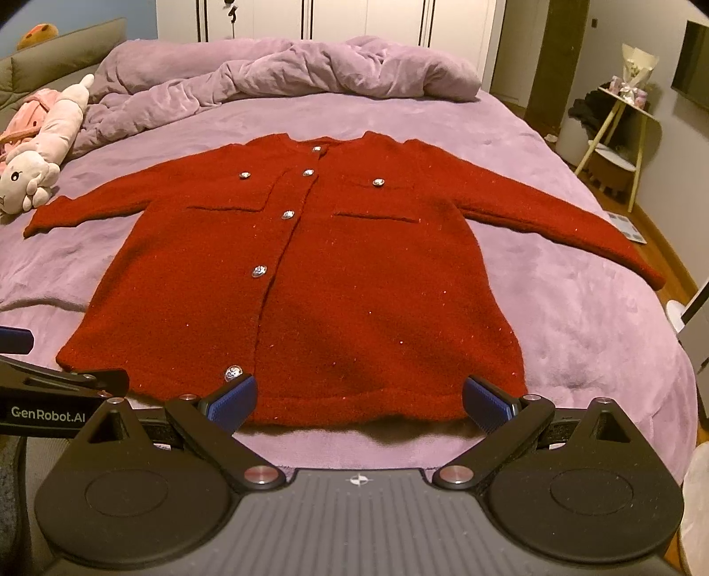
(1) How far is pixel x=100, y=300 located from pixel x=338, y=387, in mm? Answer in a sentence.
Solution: The Euclidean distance from pixel x=100, y=300 to pixel x=338, y=387 measures 303 mm.
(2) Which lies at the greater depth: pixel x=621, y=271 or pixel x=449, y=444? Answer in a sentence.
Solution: Between pixel x=621, y=271 and pixel x=449, y=444, the one lying at greater depth is pixel x=621, y=271.
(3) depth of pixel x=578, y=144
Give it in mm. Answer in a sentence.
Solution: The camera sees pixel x=578, y=144 at a depth of 1804 mm.
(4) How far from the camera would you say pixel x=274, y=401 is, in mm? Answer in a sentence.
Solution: The depth of pixel x=274, y=401 is 258 mm.
